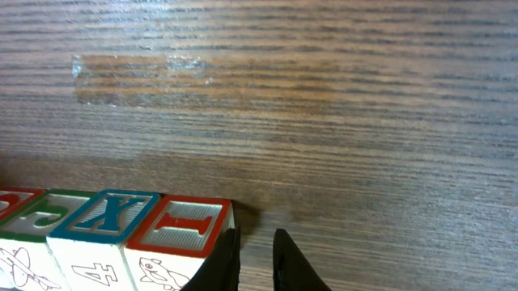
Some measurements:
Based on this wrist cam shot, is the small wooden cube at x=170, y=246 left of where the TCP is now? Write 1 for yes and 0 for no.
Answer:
1
